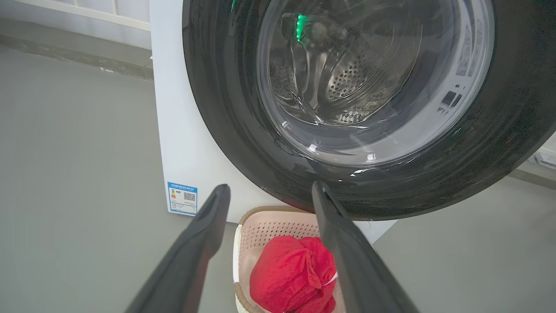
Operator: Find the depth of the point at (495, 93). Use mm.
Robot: 286
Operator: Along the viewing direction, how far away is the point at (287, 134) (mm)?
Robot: 383
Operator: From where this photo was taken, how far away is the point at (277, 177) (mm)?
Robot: 385
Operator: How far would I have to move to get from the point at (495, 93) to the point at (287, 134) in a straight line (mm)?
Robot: 310
